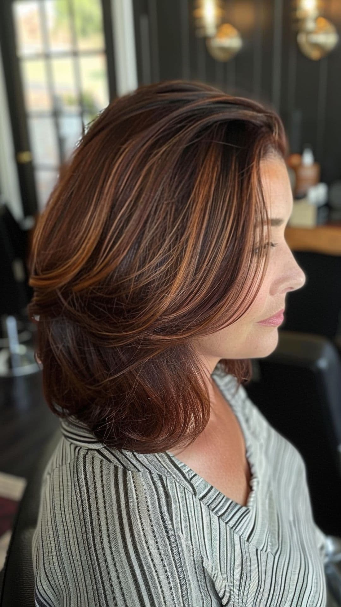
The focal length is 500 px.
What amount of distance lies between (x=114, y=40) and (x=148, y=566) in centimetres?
342

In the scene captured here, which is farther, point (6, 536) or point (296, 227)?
point (296, 227)

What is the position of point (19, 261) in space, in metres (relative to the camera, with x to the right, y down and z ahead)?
(-0.79, -0.22, 2.63)

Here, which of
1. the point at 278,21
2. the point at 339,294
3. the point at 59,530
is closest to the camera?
the point at 59,530

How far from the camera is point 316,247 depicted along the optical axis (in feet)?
7.46

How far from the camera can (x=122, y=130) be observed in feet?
2.01

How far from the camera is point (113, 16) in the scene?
10.6ft

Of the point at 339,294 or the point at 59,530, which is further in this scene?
the point at 339,294

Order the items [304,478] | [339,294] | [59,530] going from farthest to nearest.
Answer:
[339,294]
[304,478]
[59,530]

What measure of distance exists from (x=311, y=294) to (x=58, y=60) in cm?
273

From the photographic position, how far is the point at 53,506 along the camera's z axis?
60 cm

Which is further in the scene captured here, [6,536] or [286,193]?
[6,536]

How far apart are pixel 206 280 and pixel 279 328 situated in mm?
1630

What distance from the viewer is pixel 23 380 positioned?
2734 millimetres

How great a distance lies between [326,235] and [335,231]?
4cm

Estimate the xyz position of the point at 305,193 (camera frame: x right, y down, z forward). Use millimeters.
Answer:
(640, -520, 2389)

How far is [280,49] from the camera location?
269cm

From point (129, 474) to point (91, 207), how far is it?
1.04ft

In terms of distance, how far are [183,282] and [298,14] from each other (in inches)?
97.7

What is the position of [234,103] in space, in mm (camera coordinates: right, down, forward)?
(83, -259, 653)

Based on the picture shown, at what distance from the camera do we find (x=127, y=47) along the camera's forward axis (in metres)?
3.24

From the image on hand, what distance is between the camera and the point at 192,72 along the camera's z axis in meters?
2.97

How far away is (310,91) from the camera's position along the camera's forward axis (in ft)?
8.76
